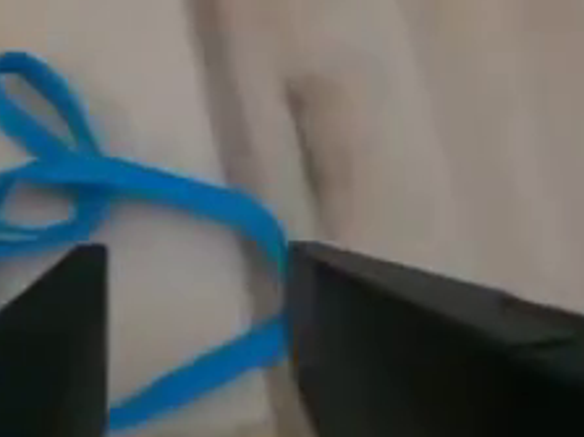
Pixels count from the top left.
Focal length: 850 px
[request] I'd like the distance from the camera to the point at (223, 346). Roughly is fine.
[reply] The camera is separated from the point at (223, 346) by 162 mm.
[request] I'd like the distance from the camera to the point at (273, 218). Roughly is fine.
[reply] The camera is separated from the point at (273, 218) by 168 mm.
[request] I'd like the distance from the camera to the point at (234, 351). Roughly is fine.
[reply] The camera is separated from the point at (234, 351) by 162 mm.
[request] I'd like the distance from the camera to the point at (328, 200). Roughly is fine.
[reply] The camera is separated from the point at (328, 200) by 172 mm.
[request] I'd like the distance from the camera to the point at (244, 378). Roughly is fine.
[reply] The camera is separated from the point at (244, 378) by 163 mm.
[request] I'd like the distance from the camera to the point at (572, 260). Roughly is fine.
[reply] The camera is separated from the point at (572, 260) by 177 mm.
